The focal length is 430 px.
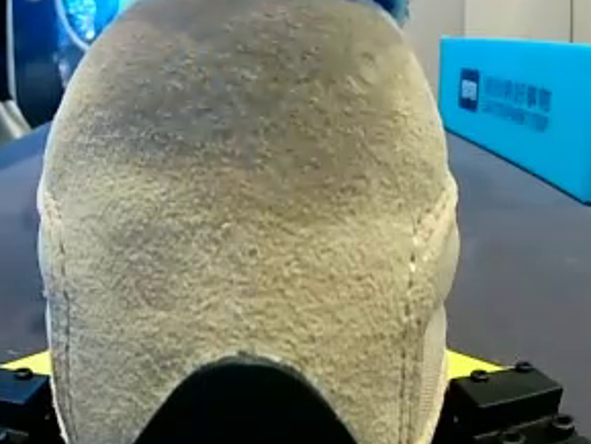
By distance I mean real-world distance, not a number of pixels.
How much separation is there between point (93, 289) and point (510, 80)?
0.50m

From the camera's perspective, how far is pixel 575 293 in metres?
0.20

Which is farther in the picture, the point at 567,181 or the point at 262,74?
the point at 567,181

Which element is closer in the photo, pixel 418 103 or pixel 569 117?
pixel 418 103

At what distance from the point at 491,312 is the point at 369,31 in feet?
0.56

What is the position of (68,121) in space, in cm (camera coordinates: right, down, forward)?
(-3.7, -1.6, 6.2)

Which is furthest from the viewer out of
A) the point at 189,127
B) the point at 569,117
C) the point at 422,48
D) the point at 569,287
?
the point at 422,48

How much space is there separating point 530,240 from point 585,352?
0.403 feet

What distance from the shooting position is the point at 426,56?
1.68 meters

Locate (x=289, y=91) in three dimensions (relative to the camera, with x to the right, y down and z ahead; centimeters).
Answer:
(-0.1, -1.9, 6.0)

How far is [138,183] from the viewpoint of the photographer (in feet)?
0.20

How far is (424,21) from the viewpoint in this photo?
1621mm

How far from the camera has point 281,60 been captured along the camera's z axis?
0.06 meters

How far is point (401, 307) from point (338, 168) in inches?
0.94

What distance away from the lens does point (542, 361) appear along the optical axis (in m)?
0.16

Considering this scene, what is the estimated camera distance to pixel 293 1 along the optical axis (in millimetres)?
61

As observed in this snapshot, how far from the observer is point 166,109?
0.195 ft

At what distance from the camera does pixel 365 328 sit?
0.06 metres

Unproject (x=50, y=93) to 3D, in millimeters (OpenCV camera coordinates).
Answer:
(-1178, -610, 1767)

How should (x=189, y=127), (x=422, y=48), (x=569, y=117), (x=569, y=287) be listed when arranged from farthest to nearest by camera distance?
(x=422, y=48), (x=569, y=117), (x=569, y=287), (x=189, y=127)

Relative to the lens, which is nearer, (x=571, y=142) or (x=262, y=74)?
(x=262, y=74)

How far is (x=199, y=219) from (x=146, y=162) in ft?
0.04

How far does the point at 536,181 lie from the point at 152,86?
0.43 meters
